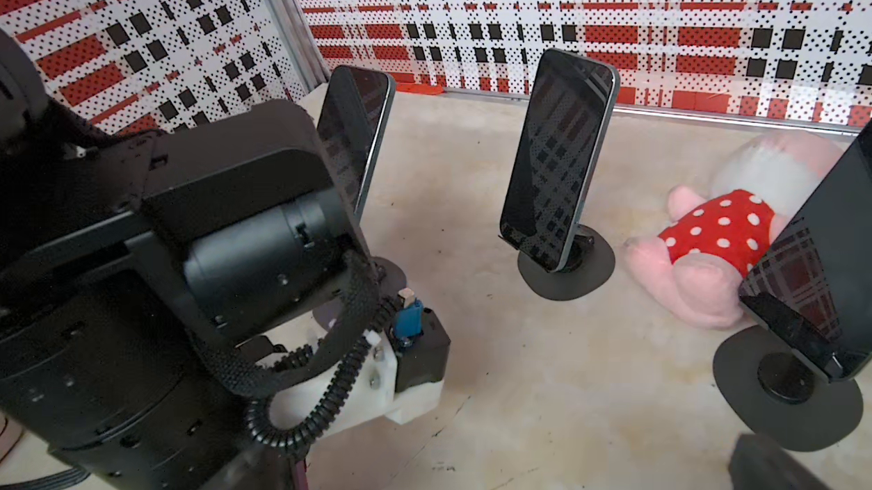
[request] Rejecting the object shown lower in the frame, which of the dark phone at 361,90 or the fuzzy pink plush toy would be chosen?
[reply] The dark phone
[request] If you pull the fuzzy pink plush toy toward the centre of the photo, on which side of it are you, left or right?
[reply] Left
[request] With image rows numbered from the top starting at zero, is the row number of the dark phone larger than that of the fuzzy pink plush toy?
[reply] No
[request] Viewing this image upside down (turned, not mirrored), which side of the dark phone is the fuzzy pink plush toy on, left or right?
[reply] Left
[request] Which way, left or right, would I slide the gripper in a photo edit to move it away from the dark phone?
[reply] Right
[request] Which side edge of the frame is the stand at 797,408 closest to: right or left?
[reply] Right
